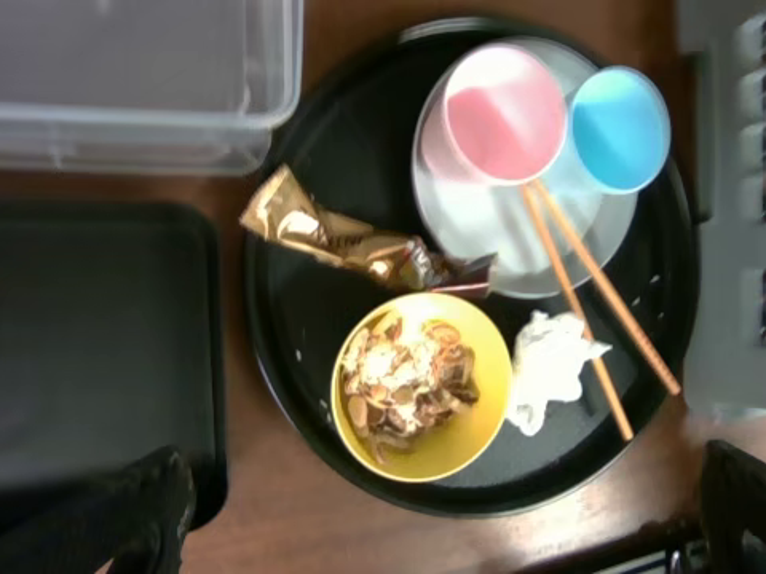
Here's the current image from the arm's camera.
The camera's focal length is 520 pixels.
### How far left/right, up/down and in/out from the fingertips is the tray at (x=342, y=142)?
In the end effector's own frame, reaching the tray at (x=342, y=142) takes a move of 71 mm left, 6 mm up and 287 mm forward.

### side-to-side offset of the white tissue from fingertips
The side offset from the fingertips to the white tissue works out to 77 mm right.

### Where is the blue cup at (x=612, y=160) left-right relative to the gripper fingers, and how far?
The horizontal offset in the image from the tool tip to the blue cup at (x=612, y=160) is 109 mm right.

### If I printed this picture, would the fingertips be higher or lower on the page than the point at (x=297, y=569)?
In the picture, the fingertips appear higher than the point at (x=297, y=569).

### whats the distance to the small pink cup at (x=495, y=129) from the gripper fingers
The gap from the gripper tips to the small pink cup at (x=495, y=129) is around 276 mm.

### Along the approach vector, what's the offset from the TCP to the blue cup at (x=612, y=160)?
For the fingertips to be even with the blue cup at (x=612, y=160), the arm must advance 276 mm.

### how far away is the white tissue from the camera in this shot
By my estimate, the white tissue is 371 mm from the camera.

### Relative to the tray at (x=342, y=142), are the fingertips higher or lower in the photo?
The fingertips are lower in the photo.

